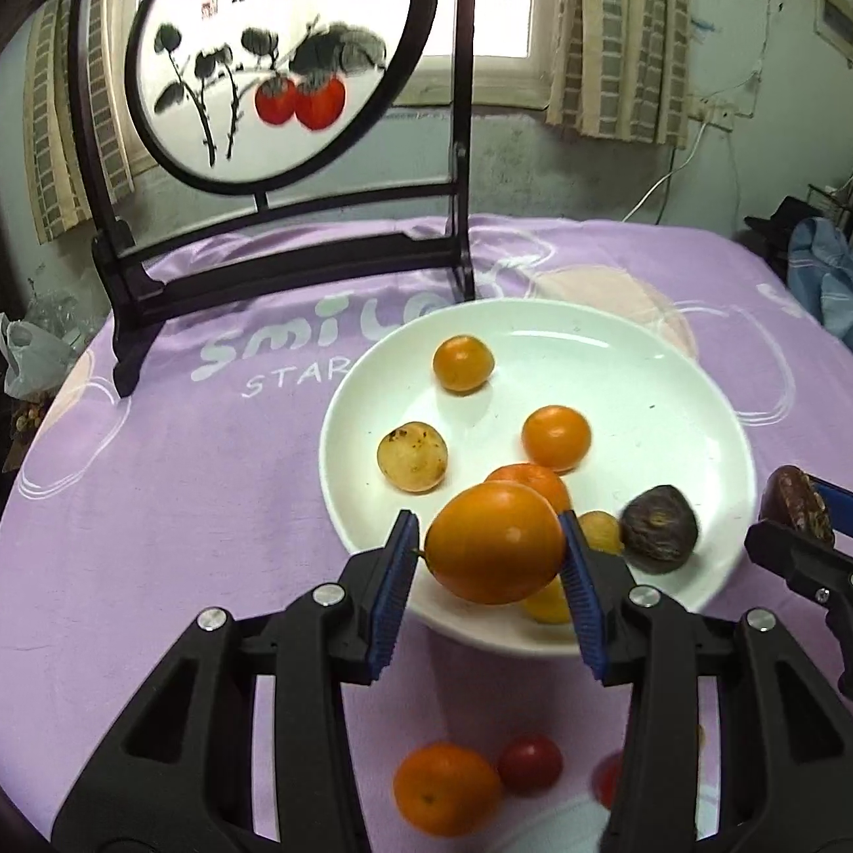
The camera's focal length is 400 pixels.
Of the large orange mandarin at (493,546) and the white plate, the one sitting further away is the white plate.
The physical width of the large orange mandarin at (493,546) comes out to 3.7 cm.
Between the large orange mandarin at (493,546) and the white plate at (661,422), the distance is 20.6 cm.
